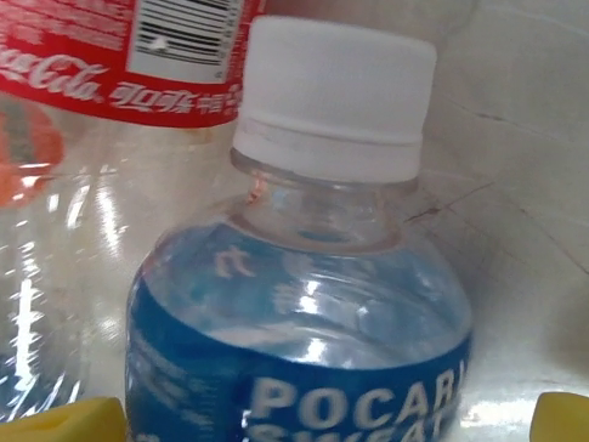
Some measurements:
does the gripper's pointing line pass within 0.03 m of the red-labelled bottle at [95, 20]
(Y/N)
N

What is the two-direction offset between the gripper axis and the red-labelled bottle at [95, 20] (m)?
The gripper should go 0.035 m left and 0.071 m up.

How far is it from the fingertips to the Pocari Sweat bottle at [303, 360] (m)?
0.036 m away.

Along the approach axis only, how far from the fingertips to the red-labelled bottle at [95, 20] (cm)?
Approximately 1.0 cm.

